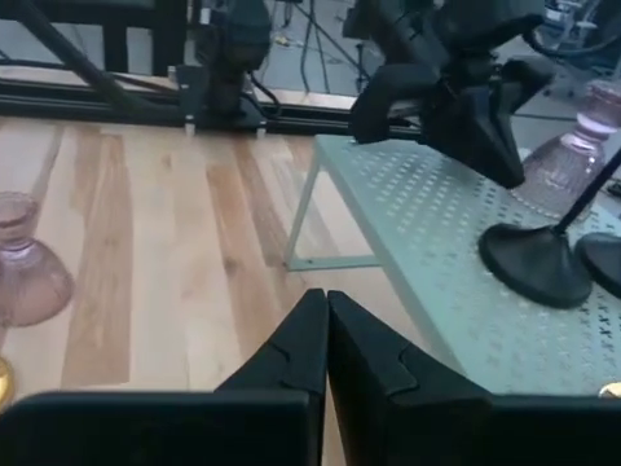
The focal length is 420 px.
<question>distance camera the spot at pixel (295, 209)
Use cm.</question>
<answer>From the look of it, the spot at pixel (295, 209) is 52.6 cm from the camera.</answer>
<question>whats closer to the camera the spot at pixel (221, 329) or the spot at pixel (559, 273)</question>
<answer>Looking at the spot at pixel (221, 329) and the spot at pixel (559, 273), what sits nearer the lens is the spot at pixel (559, 273).</answer>
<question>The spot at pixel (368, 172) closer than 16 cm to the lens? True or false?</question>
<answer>False.</answer>
